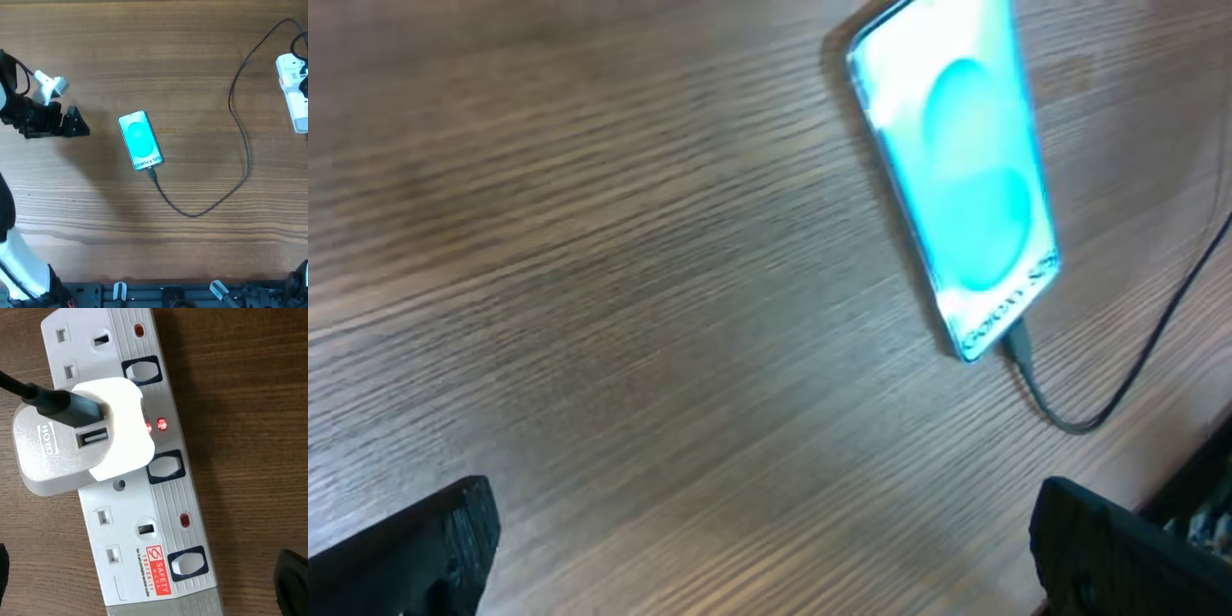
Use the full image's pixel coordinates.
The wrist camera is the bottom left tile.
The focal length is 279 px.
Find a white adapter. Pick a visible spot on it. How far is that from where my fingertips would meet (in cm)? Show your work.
Where the fingertips would meet: pixel (141, 563), depth ≈ 9.5 cm
White adapter: pixel (80, 436), depth ≈ 12.5 cm
Ahead = object depth - fingertip depth = 12.5 - 9.5 = 3.0 cm
Right of the fingertips ≈ -2.7 cm
Down from the fingertips ≈ -4.6 cm
Total distance = sqrt(ahead^2 + right^2 + down^2) = sqrt(3.0^2 + (-2.7)^2 + (-4.6)^2) = 6.1 cm
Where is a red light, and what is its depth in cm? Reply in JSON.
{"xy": [162, 423], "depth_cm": 15.3}
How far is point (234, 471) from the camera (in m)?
0.16
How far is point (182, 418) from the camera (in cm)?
17.0
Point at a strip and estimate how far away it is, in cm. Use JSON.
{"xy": [127, 521], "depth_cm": 15.4}
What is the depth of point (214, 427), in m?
0.17
